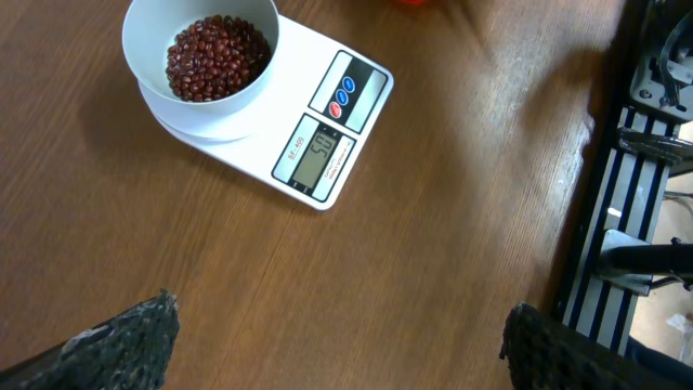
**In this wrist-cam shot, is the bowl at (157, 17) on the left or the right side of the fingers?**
left

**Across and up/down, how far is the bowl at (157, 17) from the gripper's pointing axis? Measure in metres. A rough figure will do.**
left: 0.16 m / up: 0.08 m

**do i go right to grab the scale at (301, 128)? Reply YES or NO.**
NO

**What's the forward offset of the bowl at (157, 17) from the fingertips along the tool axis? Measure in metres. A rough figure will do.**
0.25 m

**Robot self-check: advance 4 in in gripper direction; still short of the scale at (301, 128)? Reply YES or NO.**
YES

